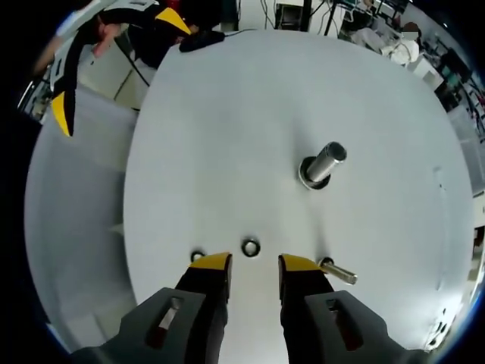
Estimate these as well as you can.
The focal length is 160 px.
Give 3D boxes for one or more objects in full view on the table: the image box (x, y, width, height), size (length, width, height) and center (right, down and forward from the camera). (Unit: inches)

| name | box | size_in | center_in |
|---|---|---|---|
| large metal bolt | [299, 142, 48, 48] | [1.3, 0.9, 2.6] | [2.6, -0.4, 5.2] |

